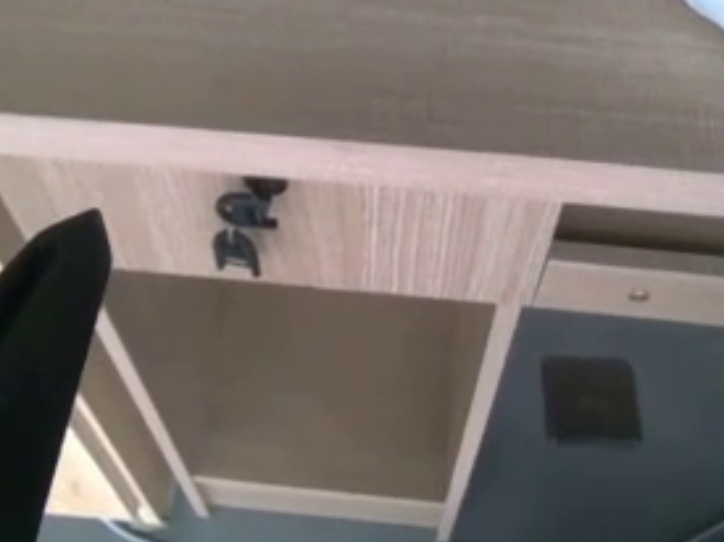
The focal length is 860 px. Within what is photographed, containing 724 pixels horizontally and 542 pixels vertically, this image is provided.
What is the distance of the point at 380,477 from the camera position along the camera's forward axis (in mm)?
906

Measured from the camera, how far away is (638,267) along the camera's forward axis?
18.50 inches

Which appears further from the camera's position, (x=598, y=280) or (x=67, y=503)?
(x=67, y=503)

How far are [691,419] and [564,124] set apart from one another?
794 mm

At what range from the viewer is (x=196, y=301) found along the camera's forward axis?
835 mm

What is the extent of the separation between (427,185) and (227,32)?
0.398ft

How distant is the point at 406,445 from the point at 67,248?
83.2 cm

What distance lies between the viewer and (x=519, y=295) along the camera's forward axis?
499mm

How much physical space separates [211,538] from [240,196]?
690 millimetres

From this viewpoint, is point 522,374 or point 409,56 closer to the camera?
point 409,56

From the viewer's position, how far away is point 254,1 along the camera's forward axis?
425 millimetres

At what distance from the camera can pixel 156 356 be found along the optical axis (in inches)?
28.75

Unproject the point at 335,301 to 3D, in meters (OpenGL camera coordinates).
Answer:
(-0.028, -0.036, -0.993)

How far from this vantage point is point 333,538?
0.998 meters

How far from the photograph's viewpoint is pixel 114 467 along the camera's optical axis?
2.727 ft

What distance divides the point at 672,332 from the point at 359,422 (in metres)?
0.476

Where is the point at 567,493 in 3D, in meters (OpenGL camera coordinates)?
(0.242, -0.263, -1.020)

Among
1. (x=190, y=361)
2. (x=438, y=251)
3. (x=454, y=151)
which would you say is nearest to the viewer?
(x=454, y=151)

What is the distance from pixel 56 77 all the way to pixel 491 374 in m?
0.364

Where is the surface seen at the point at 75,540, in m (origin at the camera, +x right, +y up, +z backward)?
(-0.330, -0.313, -1.001)

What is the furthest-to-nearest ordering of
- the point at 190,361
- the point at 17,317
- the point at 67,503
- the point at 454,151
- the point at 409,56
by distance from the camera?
1. the point at 67,503
2. the point at 190,361
3. the point at 409,56
4. the point at 454,151
5. the point at 17,317

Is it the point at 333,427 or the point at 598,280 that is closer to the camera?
the point at 598,280

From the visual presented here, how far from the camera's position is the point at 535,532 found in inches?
39.30
